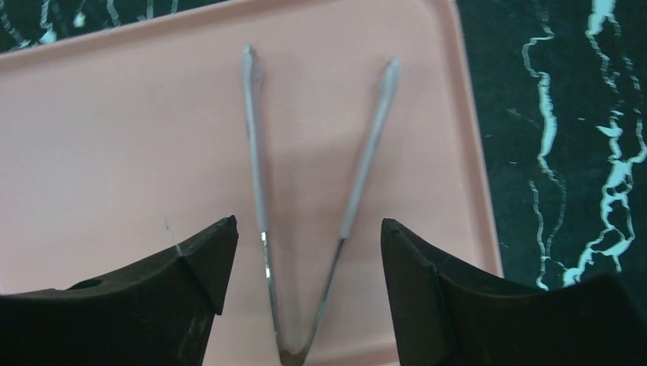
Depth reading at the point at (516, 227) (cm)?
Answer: It's about 19.9cm away.
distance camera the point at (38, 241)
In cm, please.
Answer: Roughly 19.9cm from the viewpoint.
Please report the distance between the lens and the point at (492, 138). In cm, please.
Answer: Looks like 19.4cm.
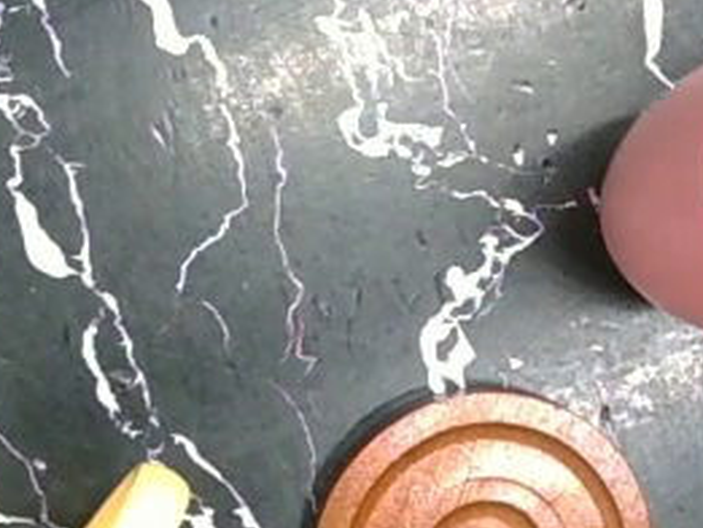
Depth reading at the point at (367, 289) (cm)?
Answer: It's about 35.9cm away.
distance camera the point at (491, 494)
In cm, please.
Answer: Roughly 35.6cm from the viewpoint.
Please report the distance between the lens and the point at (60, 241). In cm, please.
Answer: Looks like 34.6cm.
